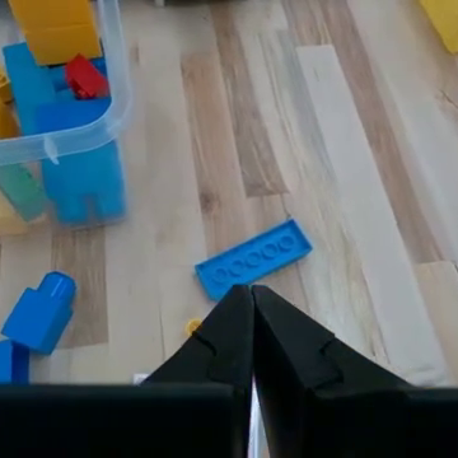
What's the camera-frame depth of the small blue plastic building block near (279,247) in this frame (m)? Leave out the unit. 0.354
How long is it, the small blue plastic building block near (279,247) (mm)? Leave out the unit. 97
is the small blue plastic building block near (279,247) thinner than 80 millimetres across yes
